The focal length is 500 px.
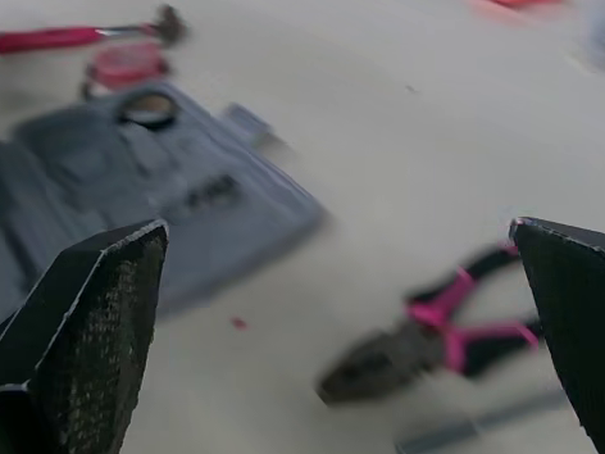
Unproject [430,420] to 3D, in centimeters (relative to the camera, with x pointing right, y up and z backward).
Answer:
(5.3, -8.0, -21.2)

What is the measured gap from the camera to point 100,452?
0.225ft

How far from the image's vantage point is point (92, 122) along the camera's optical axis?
0.355 meters

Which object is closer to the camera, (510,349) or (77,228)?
(510,349)

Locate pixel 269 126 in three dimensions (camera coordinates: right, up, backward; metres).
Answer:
(-0.024, 0.074, -0.366)

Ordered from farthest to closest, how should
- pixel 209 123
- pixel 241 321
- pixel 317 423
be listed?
1. pixel 209 123
2. pixel 241 321
3. pixel 317 423

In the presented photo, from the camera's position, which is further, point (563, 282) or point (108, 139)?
point (108, 139)

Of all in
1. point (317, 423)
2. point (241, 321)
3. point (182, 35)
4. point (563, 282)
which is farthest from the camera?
point (182, 35)

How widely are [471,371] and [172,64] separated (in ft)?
1.160

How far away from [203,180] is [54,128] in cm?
12.8

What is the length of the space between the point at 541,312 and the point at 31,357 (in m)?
0.083

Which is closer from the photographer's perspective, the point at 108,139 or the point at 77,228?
the point at 77,228

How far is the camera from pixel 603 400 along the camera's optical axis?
0.074 meters

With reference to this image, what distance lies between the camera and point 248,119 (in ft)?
1.098

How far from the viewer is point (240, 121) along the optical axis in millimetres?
334

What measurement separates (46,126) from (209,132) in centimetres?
11.5

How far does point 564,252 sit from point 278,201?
222mm

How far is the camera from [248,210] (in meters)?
0.297

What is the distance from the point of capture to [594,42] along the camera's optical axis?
0.489 meters

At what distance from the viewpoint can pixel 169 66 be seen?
1.432 ft

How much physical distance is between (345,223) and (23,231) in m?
0.179

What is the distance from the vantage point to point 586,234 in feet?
0.271

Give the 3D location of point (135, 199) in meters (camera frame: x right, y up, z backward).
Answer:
(-0.099, 0.017, -0.296)
